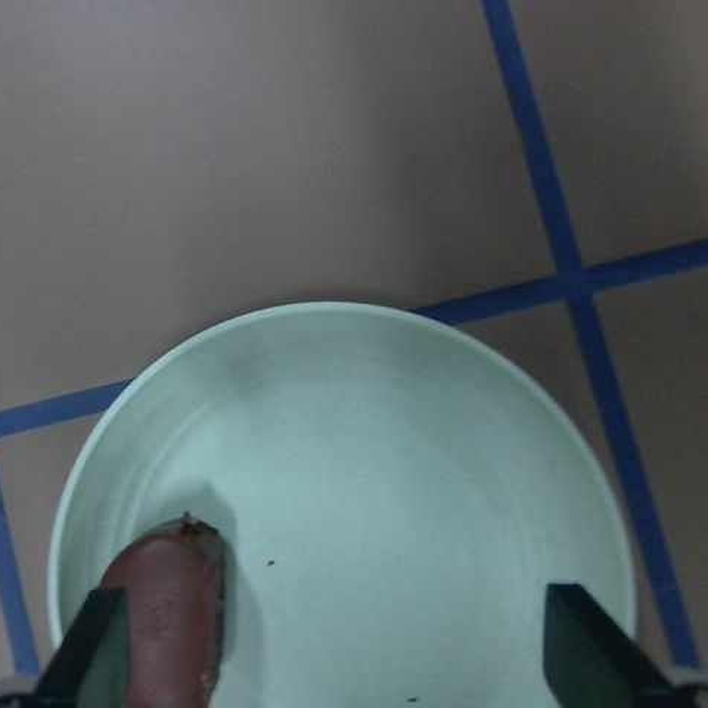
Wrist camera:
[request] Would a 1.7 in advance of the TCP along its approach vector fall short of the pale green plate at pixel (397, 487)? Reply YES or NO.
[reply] YES
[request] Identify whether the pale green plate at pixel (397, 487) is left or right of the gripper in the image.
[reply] right
